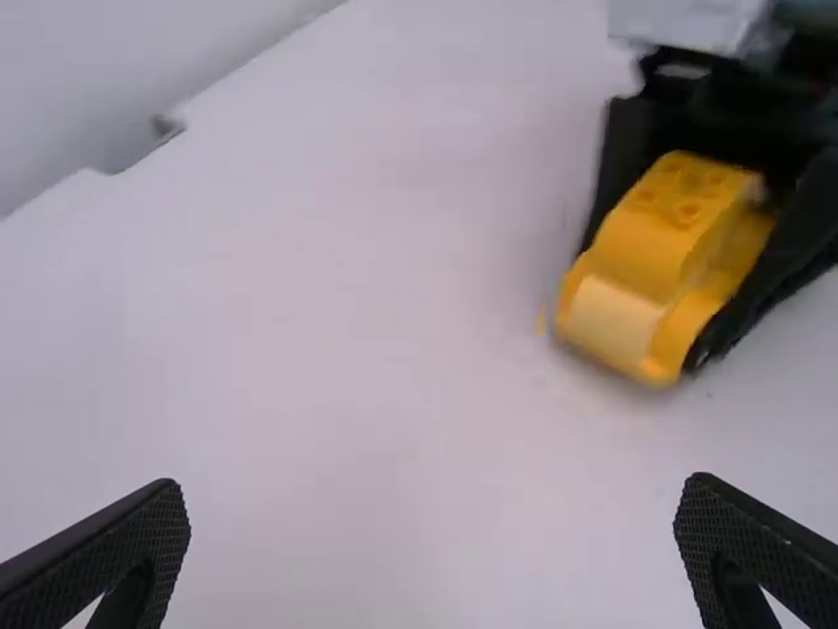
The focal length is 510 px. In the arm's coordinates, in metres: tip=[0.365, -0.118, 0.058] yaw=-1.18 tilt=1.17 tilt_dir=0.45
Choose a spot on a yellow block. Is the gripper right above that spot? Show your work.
Yellow block: at (673, 252)
Where the gripper would land: (472, 612)
Gap right in the image ≈ 0.078 m
Gap up in the image ≈ 0.092 m
Image right, in the arm's axes = (cos(yaw), sin(yaw)) = (cos(-1.18), sin(-1.18)) = (0.381, -0.925)
Image up, in the arm's axes = (-sin(yaw), cos(yaw)) = (0.925, 0.381)
Move = gap right × image right + gap up × image up = 0.078 × (0.381, -0.925) + 0.092 × (0.925, 0.381) = (0.115, -0.037) m
Target = tip + move = (0.365, -0.118) + (0.115, -0.037) = (0.480, -0.155) m
Length of the move = √(0.115² + (-0.037)²) = 0.121 m
Lined up (within 0.02 m)? 0.121 ≥ 0.02, so no
